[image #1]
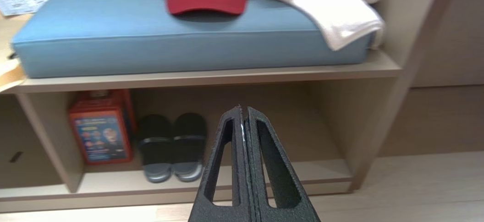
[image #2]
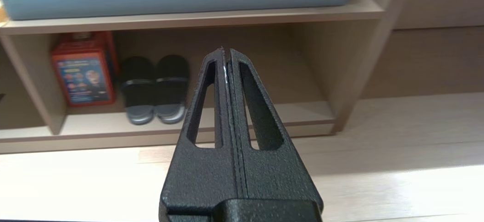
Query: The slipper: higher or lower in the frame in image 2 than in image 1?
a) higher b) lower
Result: a
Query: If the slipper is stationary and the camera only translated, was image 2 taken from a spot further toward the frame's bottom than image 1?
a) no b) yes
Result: b
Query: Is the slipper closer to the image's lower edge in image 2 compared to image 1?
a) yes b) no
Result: b
